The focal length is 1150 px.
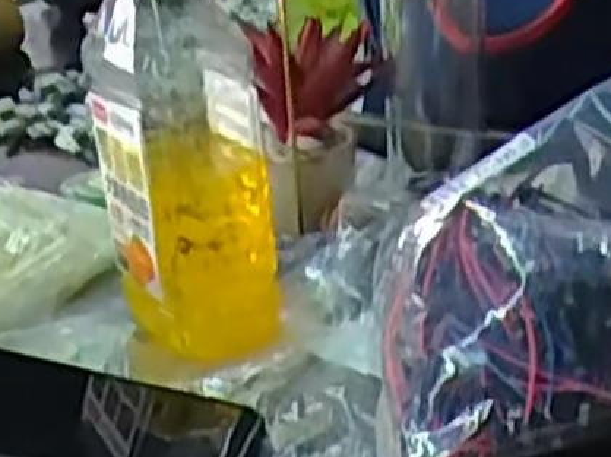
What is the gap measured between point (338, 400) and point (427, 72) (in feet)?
1.039

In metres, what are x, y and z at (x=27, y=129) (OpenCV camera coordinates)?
(-0.244, -0.087, 1.045)

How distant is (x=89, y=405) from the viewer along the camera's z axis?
0.705m

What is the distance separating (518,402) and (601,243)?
0.282 ft

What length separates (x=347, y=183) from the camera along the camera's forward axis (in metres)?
0.781

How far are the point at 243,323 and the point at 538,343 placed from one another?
0.194 m

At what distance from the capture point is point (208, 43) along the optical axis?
0.630 m

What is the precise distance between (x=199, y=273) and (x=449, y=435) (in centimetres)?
18.8

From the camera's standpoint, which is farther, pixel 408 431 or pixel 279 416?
pixel 279 416

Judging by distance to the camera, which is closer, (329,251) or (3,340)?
(3,340)

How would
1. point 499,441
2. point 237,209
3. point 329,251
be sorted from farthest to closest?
point 329,251 > point 237,209 > point 499,441

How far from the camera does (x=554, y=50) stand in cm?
72.5

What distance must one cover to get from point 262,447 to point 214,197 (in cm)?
14.9

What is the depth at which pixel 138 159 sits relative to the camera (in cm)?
60.5

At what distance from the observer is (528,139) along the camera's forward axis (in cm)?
55.6

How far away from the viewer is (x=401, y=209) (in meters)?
0.716

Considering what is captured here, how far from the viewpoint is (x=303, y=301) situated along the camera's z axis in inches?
25.79

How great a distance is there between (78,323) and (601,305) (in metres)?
0.306

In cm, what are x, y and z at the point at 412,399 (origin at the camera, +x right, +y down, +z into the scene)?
(4.6, 7.3, 48.8)

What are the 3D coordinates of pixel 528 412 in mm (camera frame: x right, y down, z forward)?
(98, 81, 496)

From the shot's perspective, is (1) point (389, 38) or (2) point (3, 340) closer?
(2) point (3, 340)

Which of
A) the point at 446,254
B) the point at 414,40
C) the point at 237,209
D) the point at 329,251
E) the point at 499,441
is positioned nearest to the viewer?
the point at 499,441

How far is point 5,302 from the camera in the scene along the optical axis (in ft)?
2.053
